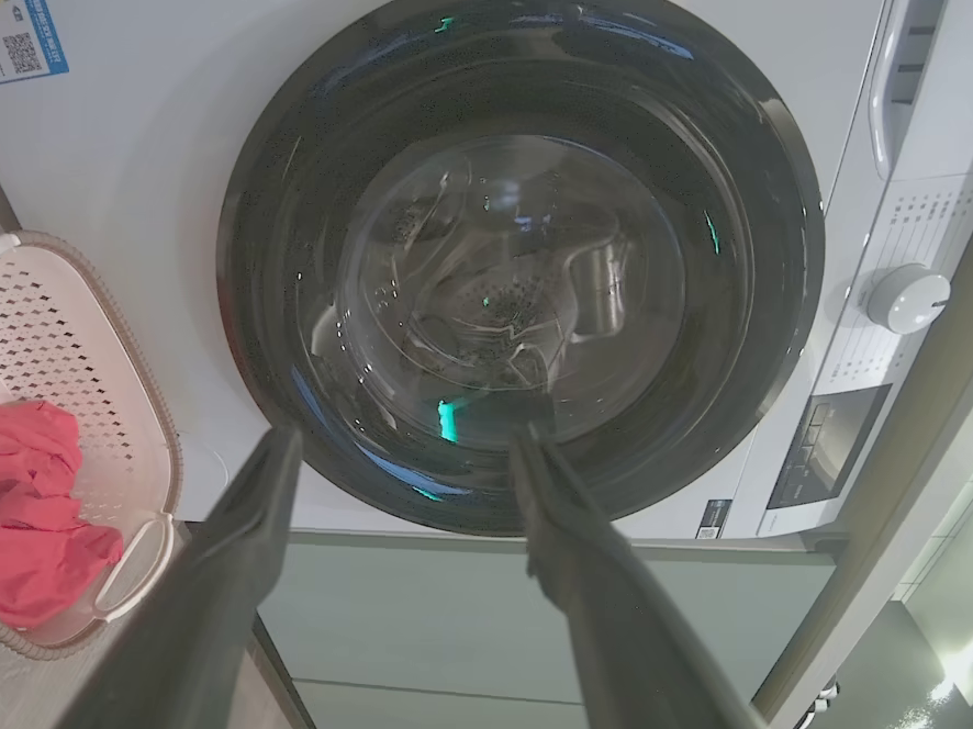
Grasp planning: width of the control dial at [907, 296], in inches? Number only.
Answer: 2.2
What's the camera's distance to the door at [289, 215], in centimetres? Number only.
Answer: 42.2
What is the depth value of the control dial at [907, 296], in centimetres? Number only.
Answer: 41.6
